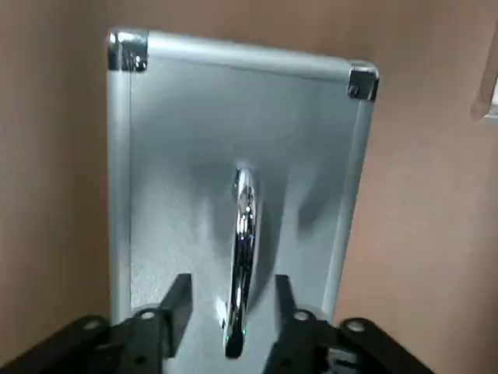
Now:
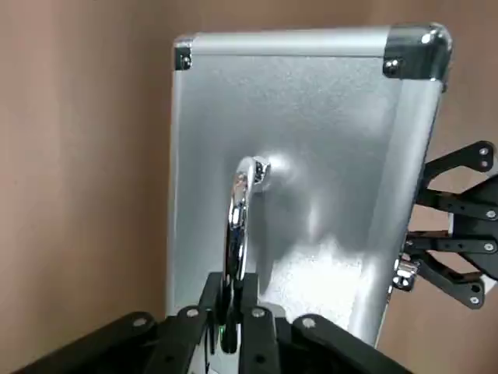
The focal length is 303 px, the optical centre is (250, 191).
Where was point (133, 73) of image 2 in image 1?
[50, 76]
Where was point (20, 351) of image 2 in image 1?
out of view
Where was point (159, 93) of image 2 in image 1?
[83, 98]
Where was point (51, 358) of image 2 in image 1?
on the gripper
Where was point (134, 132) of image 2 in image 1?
[57, 145]
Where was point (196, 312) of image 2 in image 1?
on the gripper
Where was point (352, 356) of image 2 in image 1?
on the gripper
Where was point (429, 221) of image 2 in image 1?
[398, 225]
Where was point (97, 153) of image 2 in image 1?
[14, 170]
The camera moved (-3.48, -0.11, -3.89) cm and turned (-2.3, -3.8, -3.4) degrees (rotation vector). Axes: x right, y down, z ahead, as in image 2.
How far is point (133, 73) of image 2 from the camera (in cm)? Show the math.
In image 1: (50, 76)
Lens distortion: small
Corrected for the turn = (50, 76) rotated by (2.3, 3.8, 3.4) degrees = (82, 56)
Disparity in x = 82 - 133 = -51 px
Pixels from centre = 82 - 250 = -168 px
Depth = (focal length · move right - pixels from centre · move ahead) / disparity = (303 · (-3.48) - (-168) · (-3.89)) / (-51) = (-1054.44 - 653.52) / (-51) = -1707.96 / (-51) = 33.5 cm
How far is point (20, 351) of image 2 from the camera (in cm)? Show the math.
In image 1: out of view, so can't triangulate
Depth by eye ≈ 42.9 cm
